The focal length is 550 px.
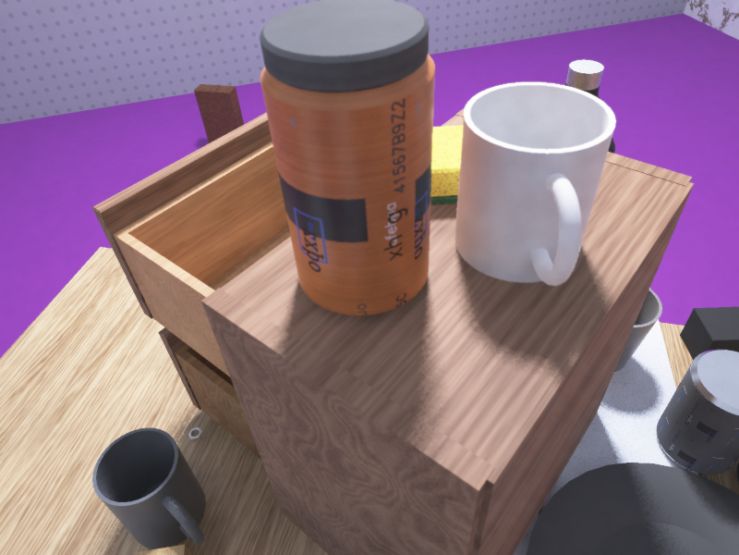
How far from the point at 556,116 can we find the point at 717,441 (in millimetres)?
362

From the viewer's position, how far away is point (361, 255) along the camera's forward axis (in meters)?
0.275

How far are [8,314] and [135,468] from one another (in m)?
1.629

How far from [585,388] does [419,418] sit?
0.562ft

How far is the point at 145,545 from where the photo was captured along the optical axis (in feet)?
1.682

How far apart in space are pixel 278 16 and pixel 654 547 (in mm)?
525

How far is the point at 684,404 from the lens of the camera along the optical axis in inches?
20.09

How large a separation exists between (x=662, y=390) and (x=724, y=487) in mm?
119

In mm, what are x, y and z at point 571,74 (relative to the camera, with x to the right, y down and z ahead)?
(186, -186, 504)

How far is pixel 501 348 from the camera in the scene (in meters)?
0.292

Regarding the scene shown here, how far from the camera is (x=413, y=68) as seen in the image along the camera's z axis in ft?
0.745

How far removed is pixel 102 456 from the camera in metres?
0.484

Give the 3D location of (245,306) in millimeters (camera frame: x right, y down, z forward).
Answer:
(-73, 17, 323)

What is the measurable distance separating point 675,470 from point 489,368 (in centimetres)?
36.8

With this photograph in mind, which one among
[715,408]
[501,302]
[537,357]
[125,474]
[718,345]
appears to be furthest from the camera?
[718,345]

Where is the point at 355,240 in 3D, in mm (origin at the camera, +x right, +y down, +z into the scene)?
(-7, -18, 268)

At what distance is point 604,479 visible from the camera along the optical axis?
1.733 feet

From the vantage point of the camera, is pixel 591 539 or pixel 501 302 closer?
pixel 501 302

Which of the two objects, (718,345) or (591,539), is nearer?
(591,539)

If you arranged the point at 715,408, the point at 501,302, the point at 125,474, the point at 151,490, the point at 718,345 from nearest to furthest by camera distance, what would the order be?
the point at 501,302, the point at 715,408, the point at 125,474, the point at 151,490, the point at 718,345

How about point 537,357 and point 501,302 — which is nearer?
point 537,357

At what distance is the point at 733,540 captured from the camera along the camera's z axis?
487 mm

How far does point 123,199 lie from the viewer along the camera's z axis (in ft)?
1.443
